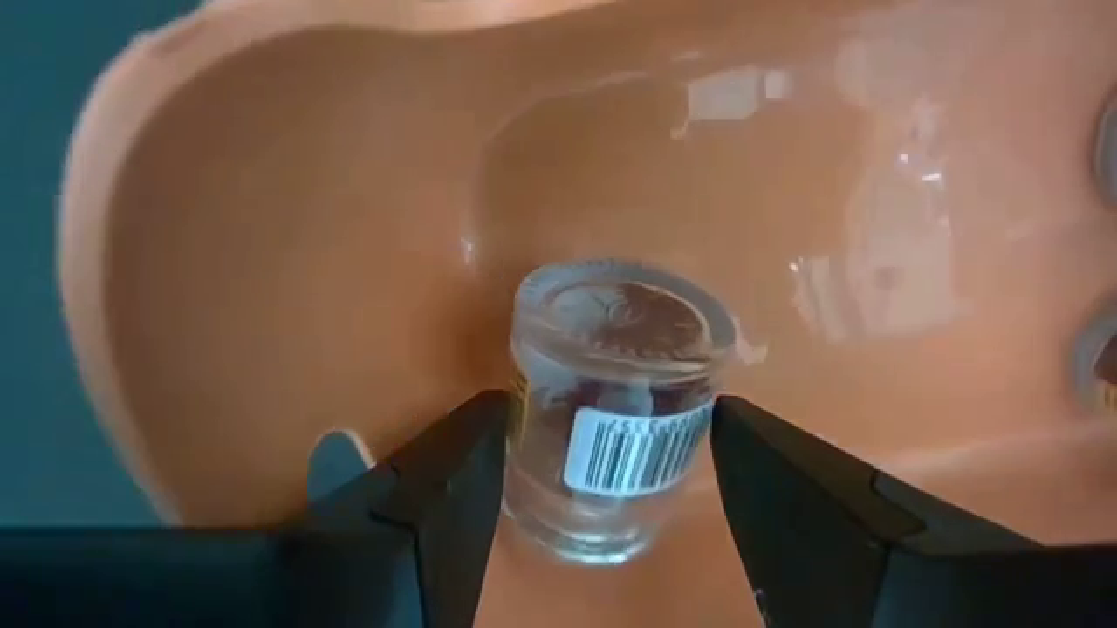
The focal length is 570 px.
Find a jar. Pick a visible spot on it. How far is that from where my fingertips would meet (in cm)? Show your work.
Where the fingertips would meet: at (615, 412), depth ≈ 10.9 cm
Jar: at (609, 410), depth ≈ 9.1 cm
Forward = object depth - fingertip depth = 9.1 - 10.9 = -1.8 cm
Right of the fingertips ≈ -0.3 cm
Down from the fingertips ≈ -0.3 cm
Total distance = sqrt(forward^2 + right^2 + down^2) = sqrt((-1.8)^2 + (-0.3)^2 + (-0.3)^2) = 1.8 cm
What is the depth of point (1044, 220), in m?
0.114
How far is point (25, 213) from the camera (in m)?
0.121
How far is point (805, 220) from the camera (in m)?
0.116
